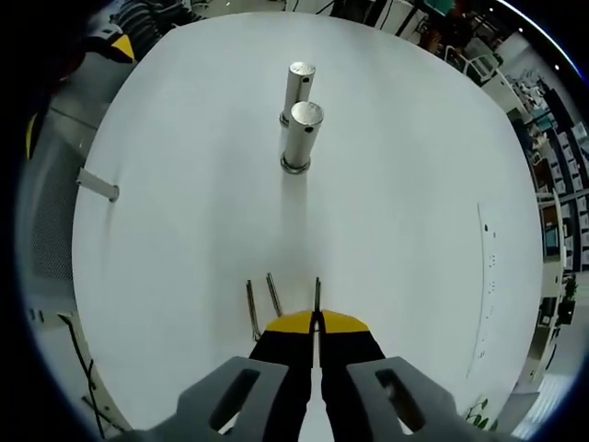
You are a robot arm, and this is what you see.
Tell me the distance from the camera to pixel [330, 216]. Tell me briefly.
Answer: Its depth is about 15.9 centimetres.
What's the depth to pixel [211, 296]? Tell me briefly.
Answer: I'd say 13.3 centimetres.
Tell me the distance from the viewpoint to pixel [191, 126]. Tell me briefly.
Answer: 15.1 centimetres from the camera.
Report the depth value at the thin cotter pin near [317, 293]. Tell me briefly.
Answer: 14.7 centimetres.
I want to know how far pixel [310, 254] is from the camera. Tell me briefly.
Answer: Maybe 15.2 centimetres.
